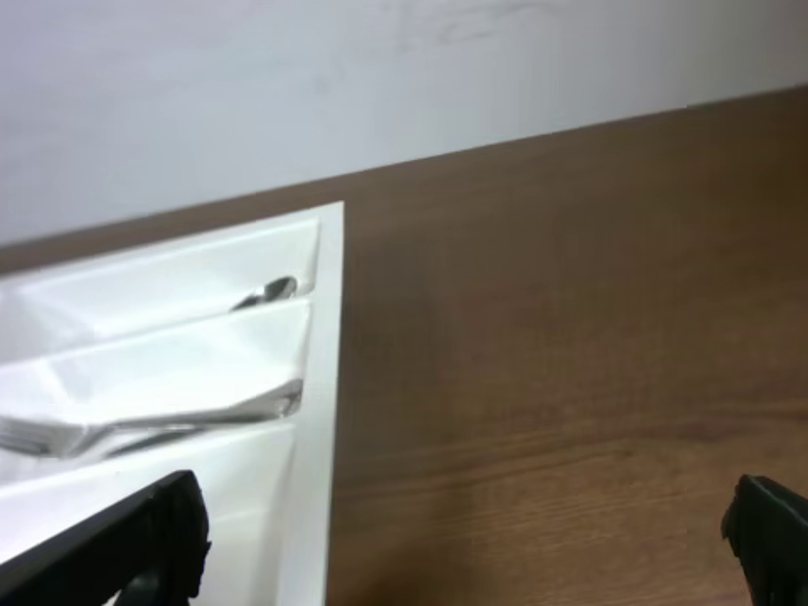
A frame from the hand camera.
the handle @ (266, 406) distance from fingertips:
10.9 inches
the metal fork @ (39, 438) camera distance:
13.5 inches
the metal fork @ (39, 438) side relative to gripper (left/right):
left
